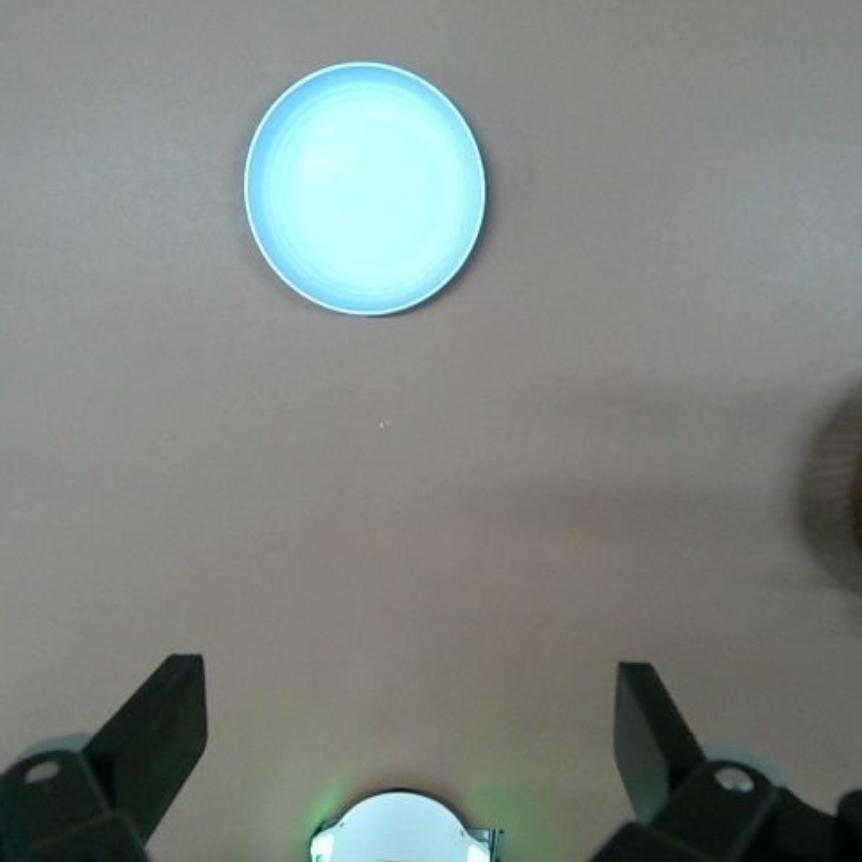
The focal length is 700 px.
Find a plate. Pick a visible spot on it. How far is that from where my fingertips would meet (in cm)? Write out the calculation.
Where the fingertips would meet: at (410, 701), depth ≈ 16.4 cm
Plate: at (363, 166), depth ≈ 58.4 cm
Forward = object depth - fingertip depth = 58.4 - 16.4 = 42.0 cm
Right of the fingertips ≈ -6.6 cm
Down from the fingertips ≈ -29.2 cm
Distance = √(forward² + right² + down²) = √(42.0² + (-6.6)² + (-29.2)²) = 51.6 cm
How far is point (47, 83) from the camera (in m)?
0.578
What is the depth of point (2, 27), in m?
0.570
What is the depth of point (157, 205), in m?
0.598
